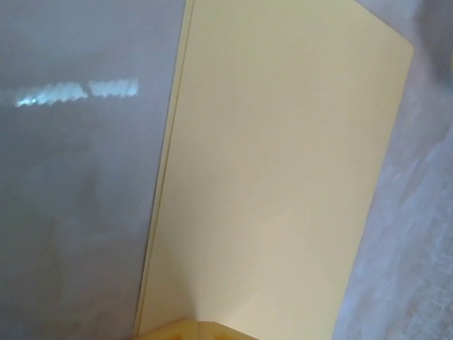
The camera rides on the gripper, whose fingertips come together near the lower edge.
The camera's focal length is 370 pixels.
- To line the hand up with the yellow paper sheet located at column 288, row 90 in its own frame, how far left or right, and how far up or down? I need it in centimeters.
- right: 2.2 cm / up: 5.8 cm
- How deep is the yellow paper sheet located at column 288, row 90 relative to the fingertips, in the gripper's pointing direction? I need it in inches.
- about 1.0 in
